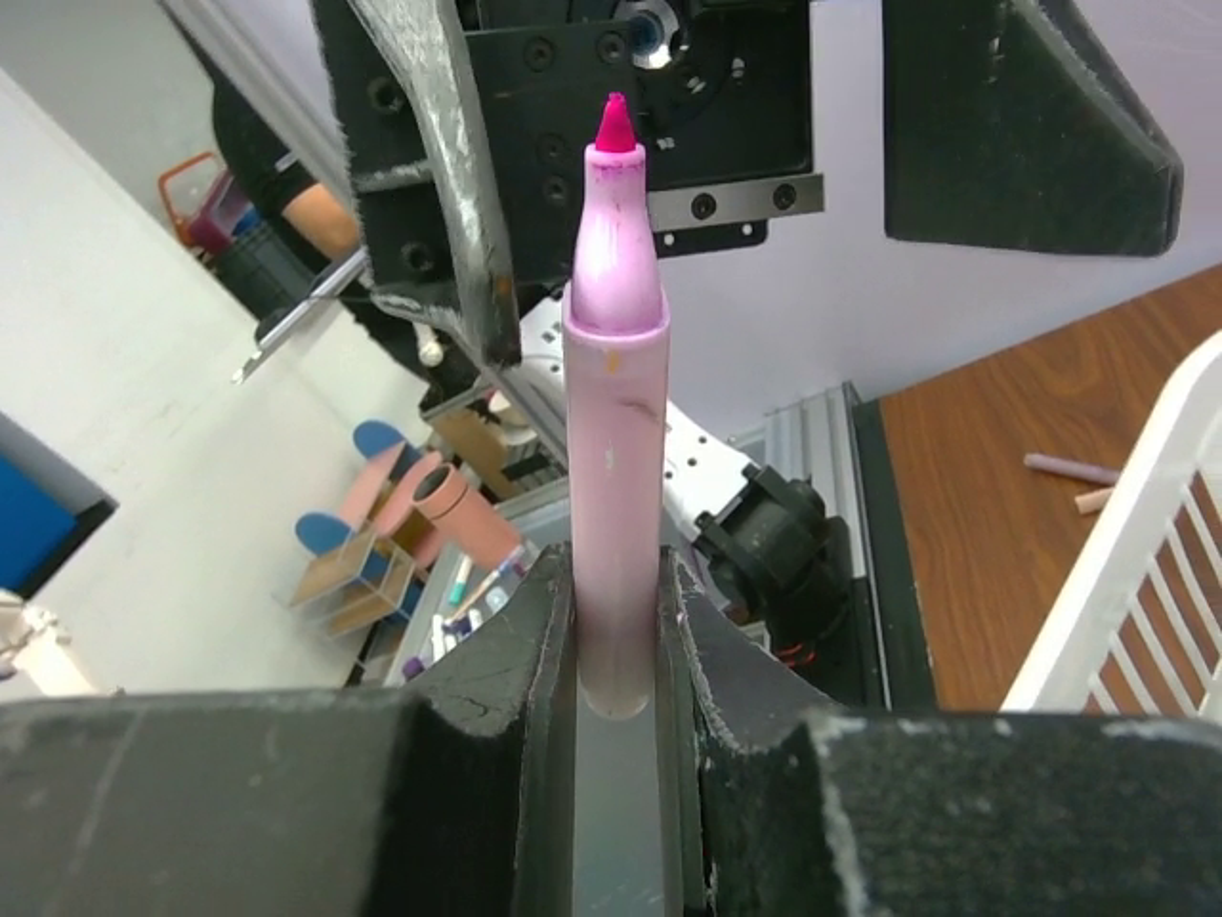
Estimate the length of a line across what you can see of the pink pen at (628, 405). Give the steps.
True span ≈ 1.3 cm
Edge pixels: (568, 405), (665, 405)
Span in the image = 665 − 568 = 97 px
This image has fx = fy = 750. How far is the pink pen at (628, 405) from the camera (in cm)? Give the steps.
Depth = focal length × true span ÷ span in the image = 750 × 1.3 ÷ 97 = 10.1 cm
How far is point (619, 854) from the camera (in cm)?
54.5
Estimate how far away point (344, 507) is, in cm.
263.9
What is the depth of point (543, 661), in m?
0.09
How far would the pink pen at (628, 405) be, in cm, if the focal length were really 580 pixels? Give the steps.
Depth = focal length × true span ÷ span in the image = 580 × 1.3 ÷ 97 = 7.8 cm
